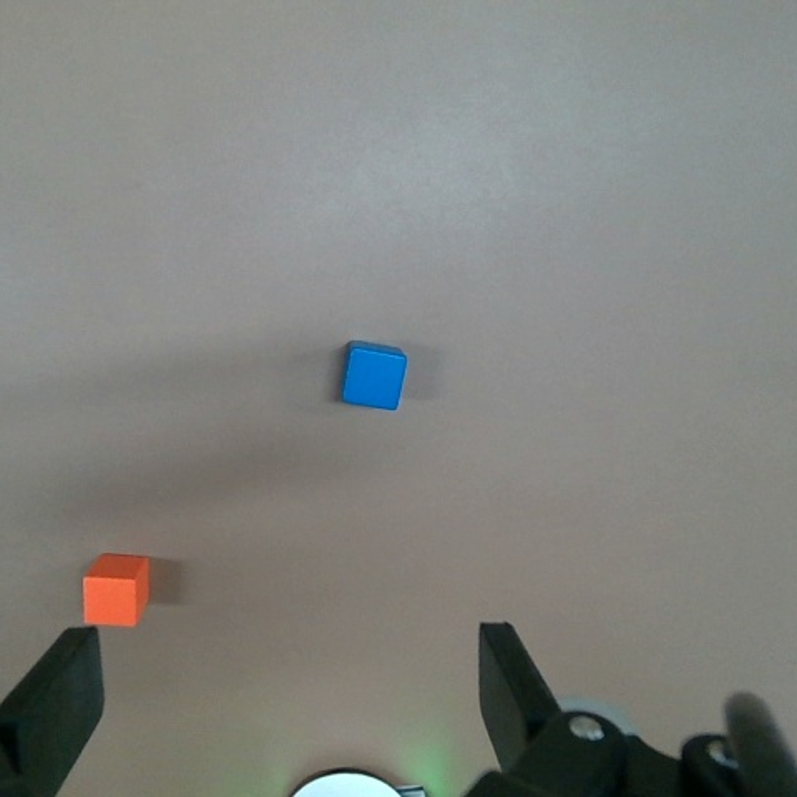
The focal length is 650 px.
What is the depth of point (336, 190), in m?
0.571
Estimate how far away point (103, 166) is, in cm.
56.6
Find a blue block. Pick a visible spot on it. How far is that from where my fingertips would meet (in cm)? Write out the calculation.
Where the fingertips would meet: at (290, 635), depth ≈ 16.4 cm
Blue block: at (374, 374), depth ≈ 56.1 cm
Ahead = object depth - fingertip depth = 56.1 - 16.4 = 39.7 cm
Right of the fingertips ≈ 4.7 cm
Down from the fingertips ≈ -8.3 cm
Distance = √(ahead² + right² + down²) = √(39.7² + 4.7² + (-8.3)²) = 40.8 cm
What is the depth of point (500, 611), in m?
0.666
